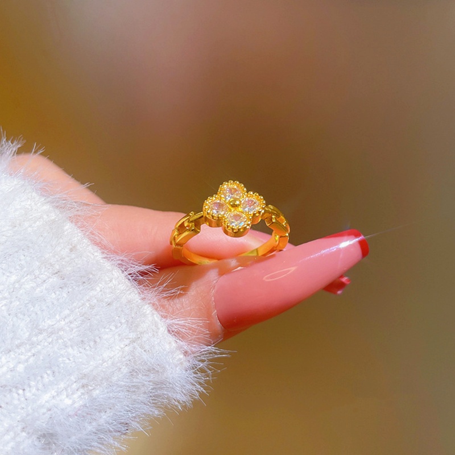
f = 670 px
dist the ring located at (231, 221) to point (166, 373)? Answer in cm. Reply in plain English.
approx 2.9cm

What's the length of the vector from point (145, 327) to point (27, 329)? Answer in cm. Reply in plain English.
Straight line: 2.0cm.

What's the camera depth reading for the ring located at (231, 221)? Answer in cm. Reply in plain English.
Maybe 11.5cm.

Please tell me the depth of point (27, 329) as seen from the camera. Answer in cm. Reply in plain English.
It's 11.1cm away.

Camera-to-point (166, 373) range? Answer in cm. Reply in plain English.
It's about 11.8cm away.

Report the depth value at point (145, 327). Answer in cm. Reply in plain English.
Maybe 11.7cm.

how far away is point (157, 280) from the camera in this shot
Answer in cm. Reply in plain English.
That's 12.8cm.

